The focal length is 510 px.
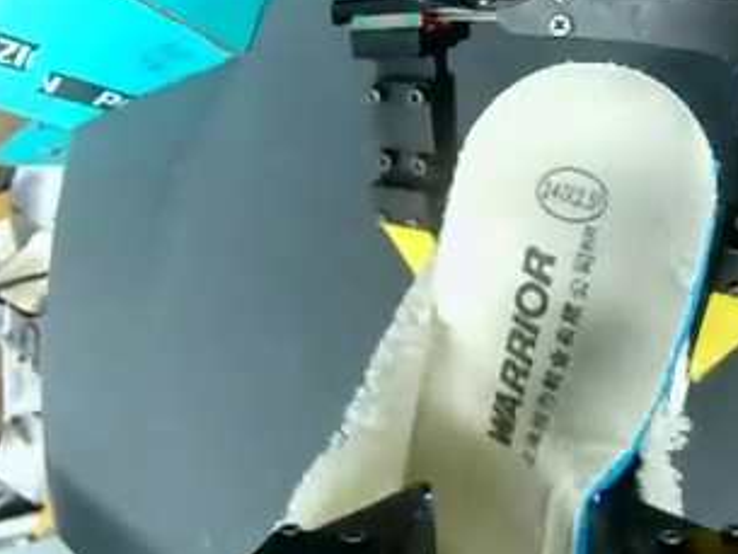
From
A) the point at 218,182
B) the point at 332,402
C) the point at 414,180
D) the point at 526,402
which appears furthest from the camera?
the point at 218,182

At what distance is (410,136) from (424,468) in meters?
0.09

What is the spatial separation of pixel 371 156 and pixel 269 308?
0.08 metres

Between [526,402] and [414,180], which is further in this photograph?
[414,180]

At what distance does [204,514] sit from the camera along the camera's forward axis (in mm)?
257

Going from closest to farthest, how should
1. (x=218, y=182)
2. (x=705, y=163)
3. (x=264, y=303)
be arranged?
1. (x=705, y=163)
2. (x=264, y=303)
3. (x=218, y=182)

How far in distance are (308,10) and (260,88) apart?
49 mm

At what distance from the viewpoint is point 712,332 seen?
0.11m

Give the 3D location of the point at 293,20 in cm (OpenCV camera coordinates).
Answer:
(-4.9, -14.0, 25.8)

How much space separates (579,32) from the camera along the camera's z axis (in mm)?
88

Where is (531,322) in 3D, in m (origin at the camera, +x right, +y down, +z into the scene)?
(0.036, 0.010, 0.111)

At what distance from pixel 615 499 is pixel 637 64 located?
0.15 m

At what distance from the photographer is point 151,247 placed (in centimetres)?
30.3

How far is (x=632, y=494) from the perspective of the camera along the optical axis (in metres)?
0.09

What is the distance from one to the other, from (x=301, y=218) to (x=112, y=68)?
192 mm

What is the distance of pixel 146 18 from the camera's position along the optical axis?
0.743 ft

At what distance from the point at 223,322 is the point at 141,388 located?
96 millimetres

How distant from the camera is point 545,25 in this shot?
91 mm

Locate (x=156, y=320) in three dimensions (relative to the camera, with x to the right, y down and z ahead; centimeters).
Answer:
(-13.1, 2.4, 29.2)

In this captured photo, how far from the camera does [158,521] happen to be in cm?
28.5

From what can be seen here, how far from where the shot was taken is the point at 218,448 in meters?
0.25

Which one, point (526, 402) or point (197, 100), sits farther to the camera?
point (197, 100)

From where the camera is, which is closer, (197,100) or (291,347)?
(291,347)
